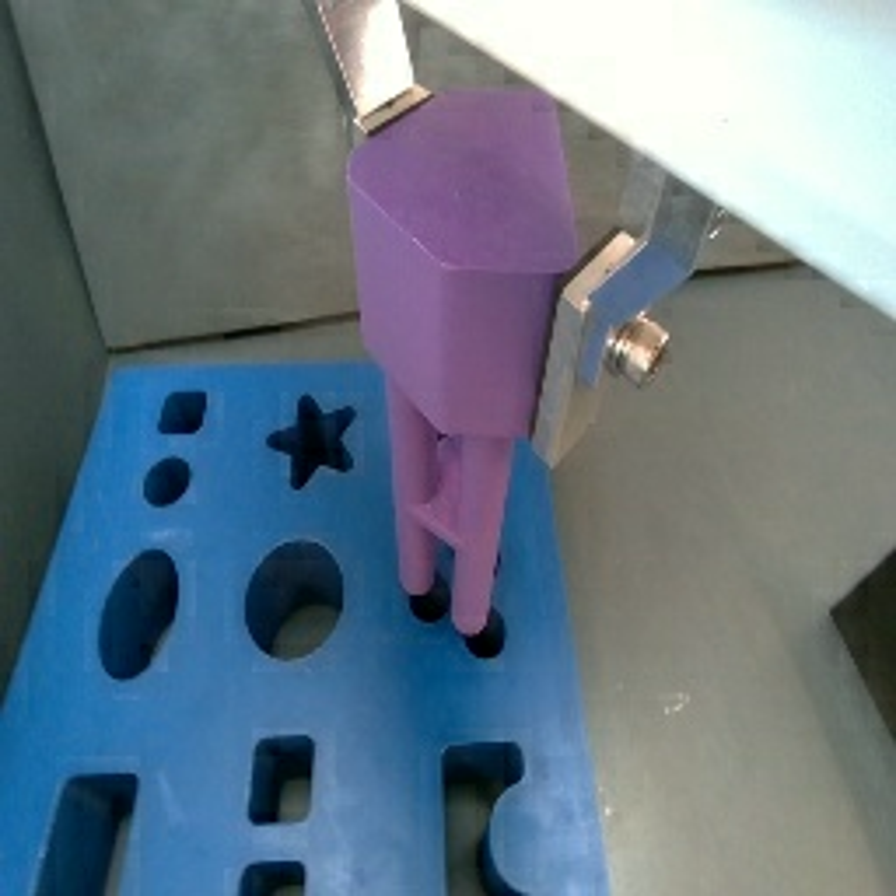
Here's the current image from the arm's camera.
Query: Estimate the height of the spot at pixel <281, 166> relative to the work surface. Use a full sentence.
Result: Measured up from the work surface, the spot at pixel <281, 166> is at 0.064 m.
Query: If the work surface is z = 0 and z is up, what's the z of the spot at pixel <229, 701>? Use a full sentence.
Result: The spot at pixel <229, 701> is 0.048 m above the work surface.
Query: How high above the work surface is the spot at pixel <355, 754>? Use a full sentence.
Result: The spot at pixel <355, 754> is 0.049 m above the work surface.
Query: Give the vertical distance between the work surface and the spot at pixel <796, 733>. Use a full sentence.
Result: The spot at pixel <796, 733> is 0.000 m above the work surface.
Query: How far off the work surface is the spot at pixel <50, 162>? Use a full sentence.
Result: Measured up from the work surface, the spot at pixel <50, 162> is at 0.074 m.
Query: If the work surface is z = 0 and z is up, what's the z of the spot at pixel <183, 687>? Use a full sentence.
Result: Relative to the work surface, the height of the spot at pixel <183, 687> is 0.048 m.
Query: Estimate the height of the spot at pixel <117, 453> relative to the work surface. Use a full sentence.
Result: Measured up from the work surface, the spot at pixel <117, 453> is at 0.048 m.
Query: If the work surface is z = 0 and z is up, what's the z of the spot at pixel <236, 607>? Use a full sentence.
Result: The spot at pixel <236, 607> is 0.049 m above the work surface.
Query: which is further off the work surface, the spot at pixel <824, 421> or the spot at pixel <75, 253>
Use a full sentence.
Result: Of the spot at pixel <824, 421> and the spot at pixel <75, 253>, the spot at pixel <75, 253> is higher.
